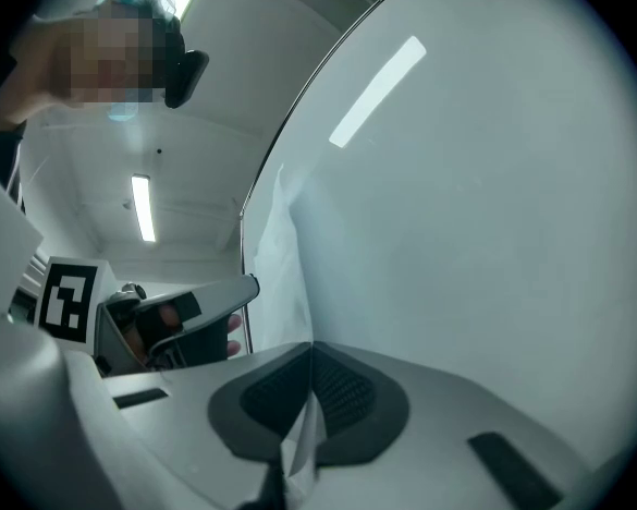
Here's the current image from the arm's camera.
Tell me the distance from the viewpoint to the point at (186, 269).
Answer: About 263.8 centimetres from the camera.
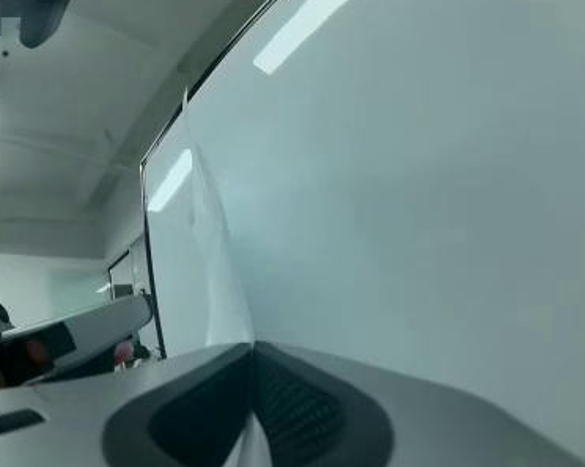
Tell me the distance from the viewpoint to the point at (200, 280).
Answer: About 30.6 centimetres from the camera.
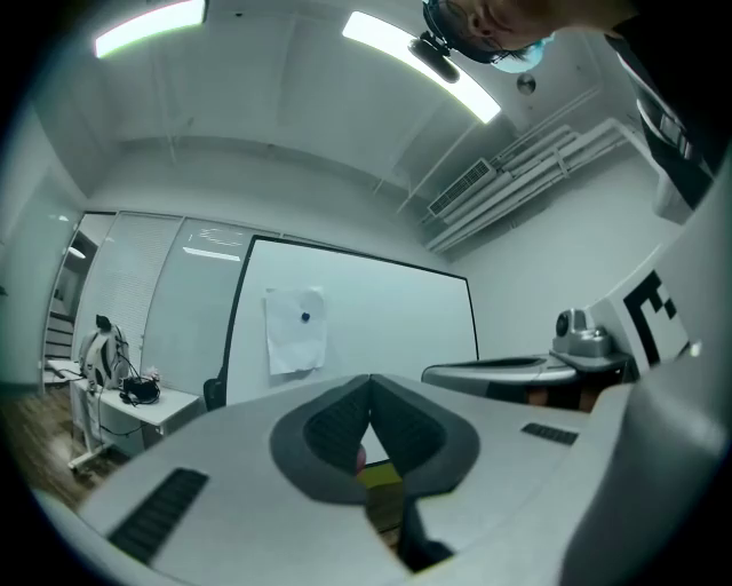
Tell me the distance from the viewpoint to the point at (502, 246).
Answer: About 193.7 centimetres from the camera.
